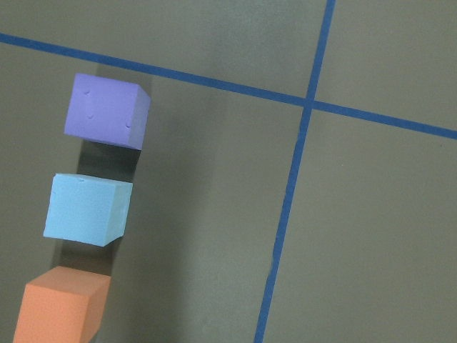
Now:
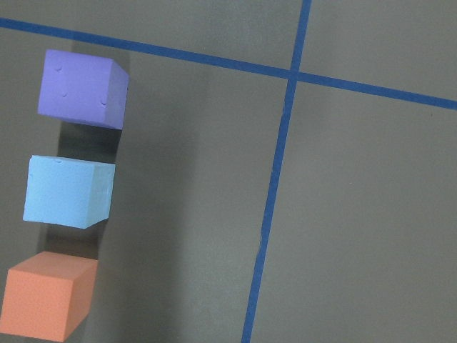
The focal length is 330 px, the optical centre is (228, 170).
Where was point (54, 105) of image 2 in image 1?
[80, 126]
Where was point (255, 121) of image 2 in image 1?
[270, 146]
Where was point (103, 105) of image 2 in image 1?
[128, 127]
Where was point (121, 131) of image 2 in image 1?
[140, 152]
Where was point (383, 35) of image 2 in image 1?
[395, 68]
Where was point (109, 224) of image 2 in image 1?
[124, 242]
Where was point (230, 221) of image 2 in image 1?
[242, 243]
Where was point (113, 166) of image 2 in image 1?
[131, 184]
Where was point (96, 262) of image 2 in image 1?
[110, 279]
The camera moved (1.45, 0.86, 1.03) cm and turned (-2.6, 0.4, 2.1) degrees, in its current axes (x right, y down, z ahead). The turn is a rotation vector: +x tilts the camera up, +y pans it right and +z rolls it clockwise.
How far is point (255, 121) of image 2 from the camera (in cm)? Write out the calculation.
Same point in image 1: (270, 146)
Lens distortion: small
Without the rotation = (270, 146) rotated by (2.6, -0.4, -2.1) degrees = (267, 129)
Shift in x = 267 - 255 = 12 px
Pixels from centre = 267 - 228 = 39 px
Depth = (focal length * move right - pixels from centre * move ahead) / shift = (330 * 1.45 - 39 * 1.03) / 12 = (478.5 - 40.17) / 12 = 438.33 / 12 = 36.5 cm
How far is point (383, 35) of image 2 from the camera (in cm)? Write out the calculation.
Same point in image 1: (395, 68)
Lens distortion: small
Without the rotation = (395, 68) rotated by (2.6, -0.4, -2.1) degrees = (391, 46)
Shift in y = 46 - 35 = 11 px
Pixels from centre = 46 - 170 = -124 px
Depth = (focal length * move down - pixels from centre * move ahead) / shift = (330 * 0.86 - (-124) * 1.03) / 11 = (283.8 - (-127.72)) / 11 = 411.52 / 11 = 37.4 cm
